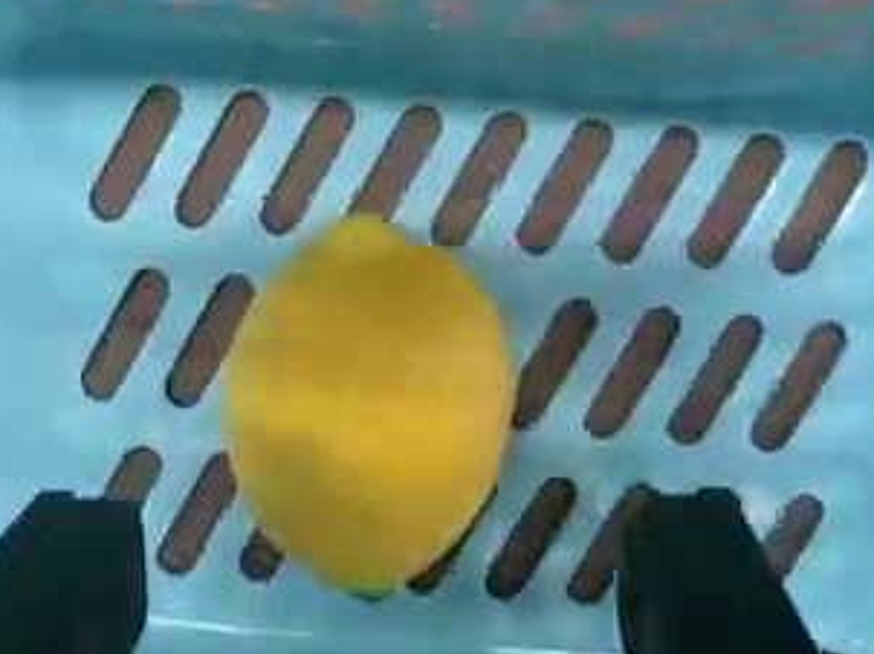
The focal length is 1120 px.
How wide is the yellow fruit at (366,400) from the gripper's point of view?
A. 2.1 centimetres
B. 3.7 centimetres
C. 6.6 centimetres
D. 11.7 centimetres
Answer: C.
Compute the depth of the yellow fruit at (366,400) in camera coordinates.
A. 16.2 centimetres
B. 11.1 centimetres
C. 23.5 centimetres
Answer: C.
